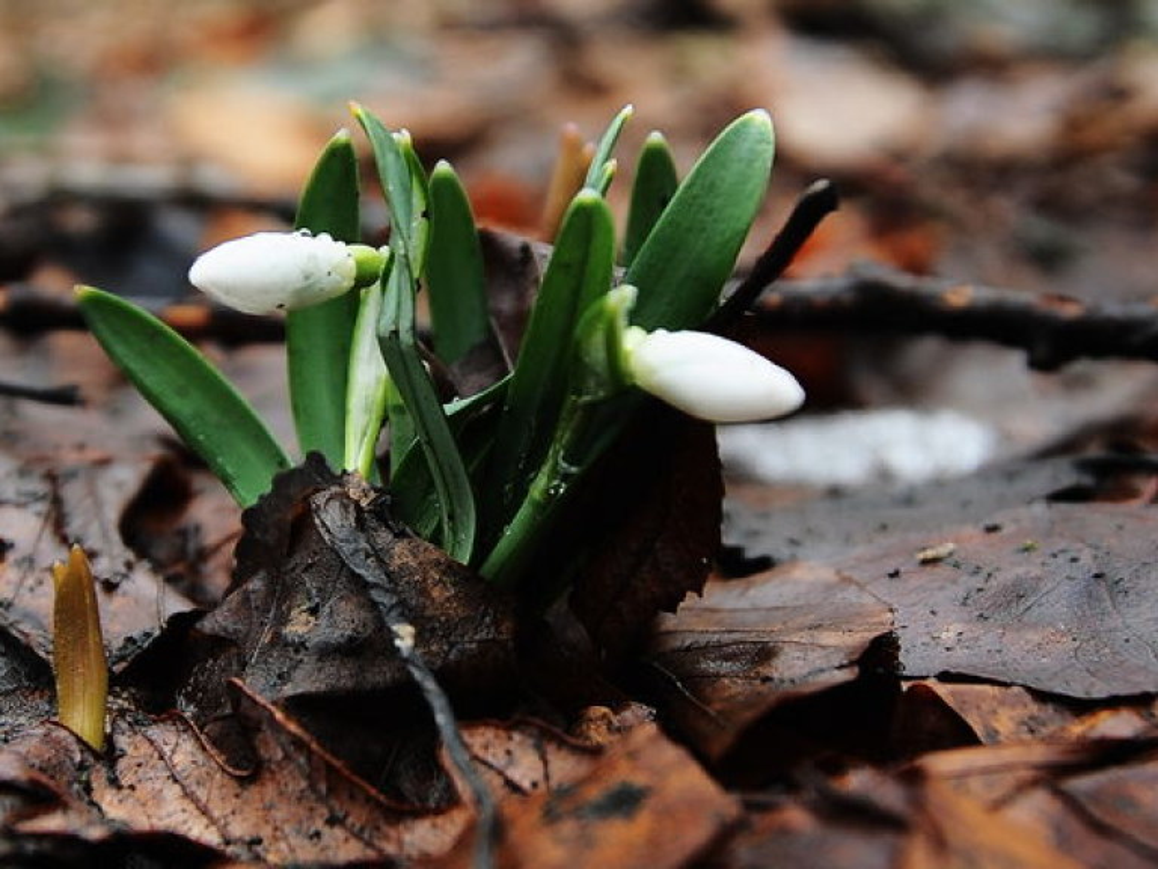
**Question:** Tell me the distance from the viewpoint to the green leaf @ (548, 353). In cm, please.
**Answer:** 20.6 cm

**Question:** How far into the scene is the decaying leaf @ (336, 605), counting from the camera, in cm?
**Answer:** 20.3 cm

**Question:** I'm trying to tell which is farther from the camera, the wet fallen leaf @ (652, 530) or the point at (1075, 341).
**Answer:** the point at (1075, 341)

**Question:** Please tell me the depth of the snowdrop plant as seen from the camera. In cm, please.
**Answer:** 20.7 cm

